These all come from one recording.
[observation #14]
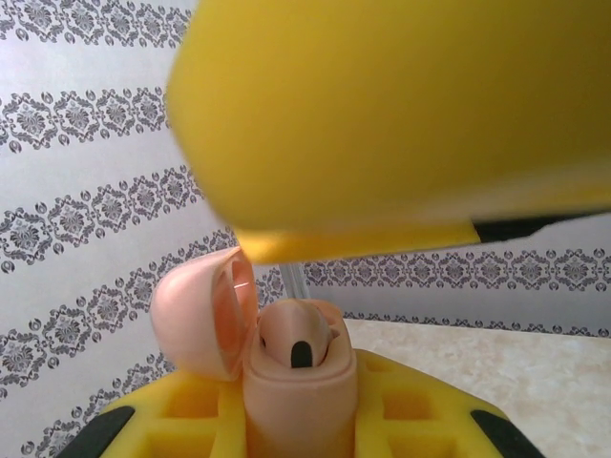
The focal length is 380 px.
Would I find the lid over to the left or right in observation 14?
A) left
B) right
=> A)
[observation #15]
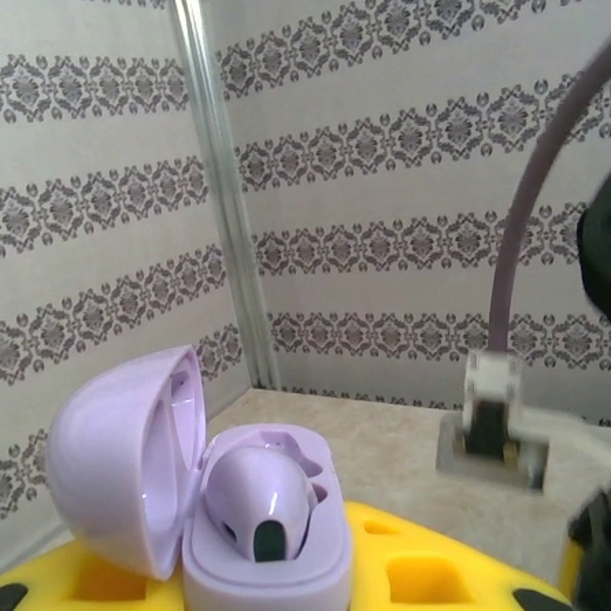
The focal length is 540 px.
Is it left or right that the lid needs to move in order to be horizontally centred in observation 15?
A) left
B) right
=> B)
